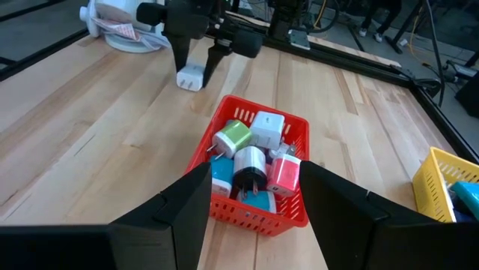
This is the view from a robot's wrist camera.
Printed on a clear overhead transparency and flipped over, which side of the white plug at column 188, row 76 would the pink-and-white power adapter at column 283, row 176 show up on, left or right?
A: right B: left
B
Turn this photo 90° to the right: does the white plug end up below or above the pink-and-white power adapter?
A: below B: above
B
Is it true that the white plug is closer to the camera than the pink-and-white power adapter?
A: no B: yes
A
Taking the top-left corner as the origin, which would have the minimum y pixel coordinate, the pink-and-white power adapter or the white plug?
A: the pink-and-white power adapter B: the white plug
B
